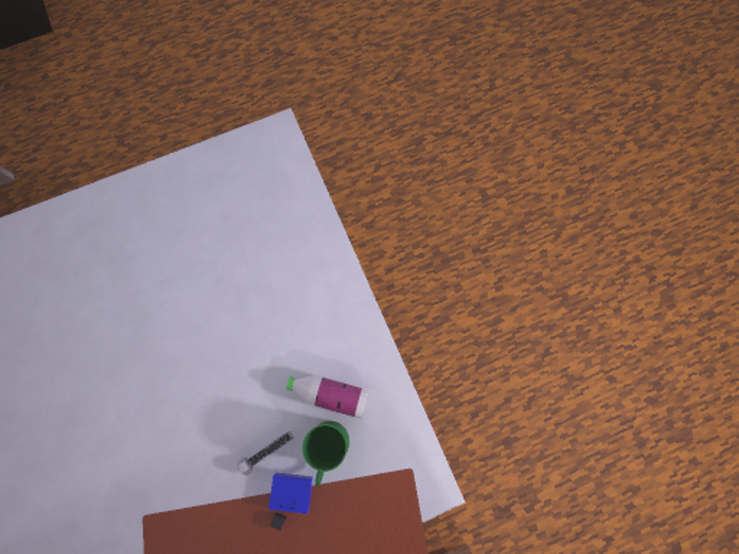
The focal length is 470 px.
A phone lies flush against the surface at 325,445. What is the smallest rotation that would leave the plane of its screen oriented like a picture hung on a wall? Roughly 90°.
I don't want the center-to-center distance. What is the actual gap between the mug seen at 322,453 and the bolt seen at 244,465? Roughly 3.4 centimetres.
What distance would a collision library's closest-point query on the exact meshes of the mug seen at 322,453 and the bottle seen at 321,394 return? Roughly 2.2 centimetres.
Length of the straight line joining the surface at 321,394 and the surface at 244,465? Roughly 22.0 centimetres.
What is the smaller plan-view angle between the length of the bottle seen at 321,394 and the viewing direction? Roughly 74°.
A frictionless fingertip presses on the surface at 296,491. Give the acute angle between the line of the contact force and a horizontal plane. Roughly 89°.
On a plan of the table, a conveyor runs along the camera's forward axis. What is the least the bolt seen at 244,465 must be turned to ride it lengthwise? Roughly 57°.
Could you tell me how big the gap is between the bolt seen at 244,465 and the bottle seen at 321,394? Roughly 7.2 centimetres.
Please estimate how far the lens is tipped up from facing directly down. Roughly 14°.
